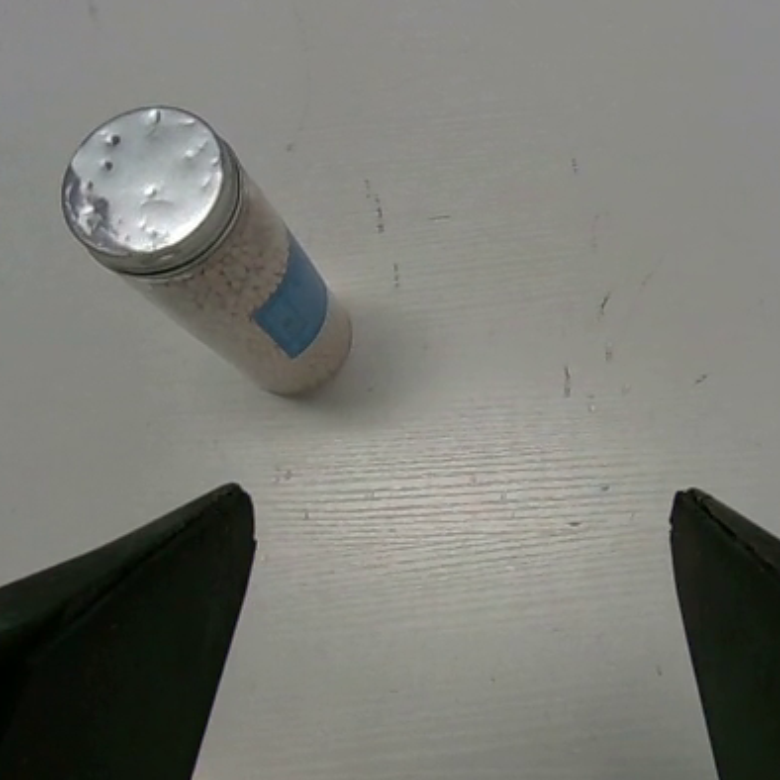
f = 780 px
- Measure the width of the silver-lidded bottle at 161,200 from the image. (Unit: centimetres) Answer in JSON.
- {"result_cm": 5.4}
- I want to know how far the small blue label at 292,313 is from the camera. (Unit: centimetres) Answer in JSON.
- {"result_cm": 31.9}
